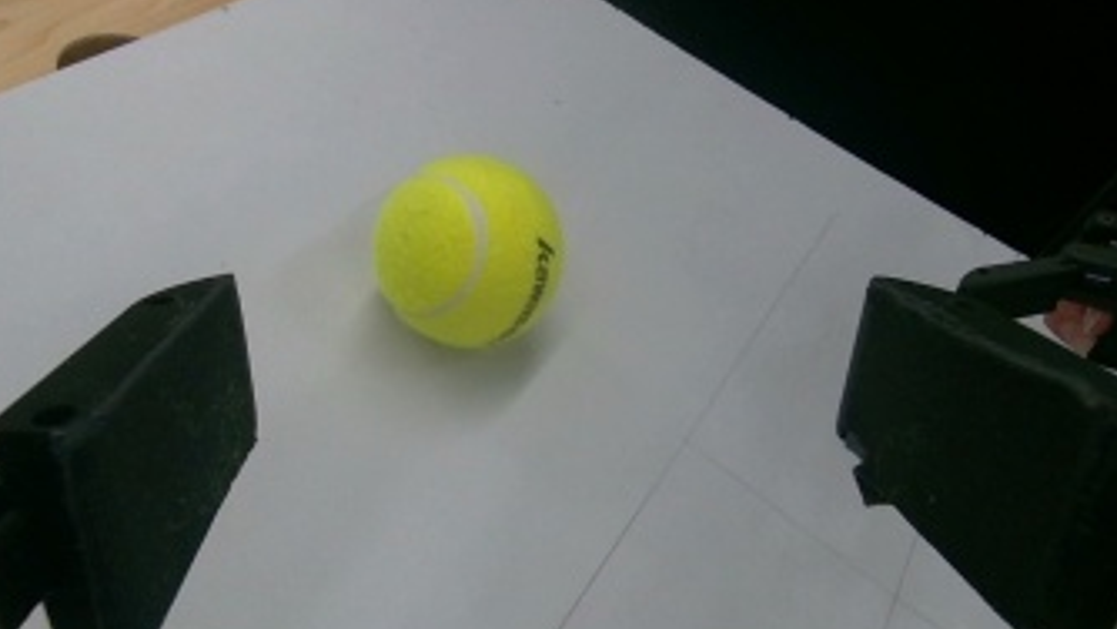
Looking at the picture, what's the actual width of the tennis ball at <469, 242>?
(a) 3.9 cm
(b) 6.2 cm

(b) 6.2 cm

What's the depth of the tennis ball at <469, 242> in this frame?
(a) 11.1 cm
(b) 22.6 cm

(b) 22.6 cm

